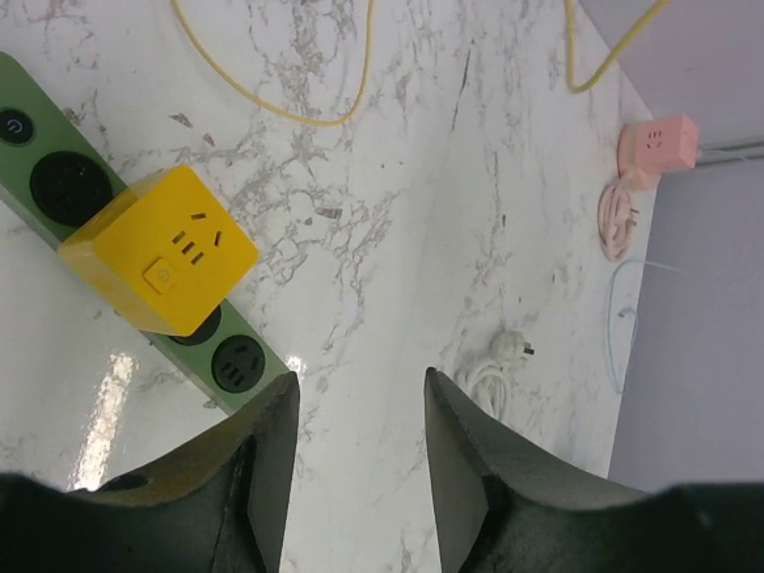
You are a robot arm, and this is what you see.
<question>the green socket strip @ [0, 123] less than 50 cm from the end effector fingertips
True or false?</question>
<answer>true</answer>
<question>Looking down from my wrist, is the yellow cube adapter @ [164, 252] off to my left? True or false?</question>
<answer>true</answer>
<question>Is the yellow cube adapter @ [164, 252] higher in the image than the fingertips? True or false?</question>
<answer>true</answer>
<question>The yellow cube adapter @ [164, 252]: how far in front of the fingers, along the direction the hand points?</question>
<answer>about 8.6 cm</answer>
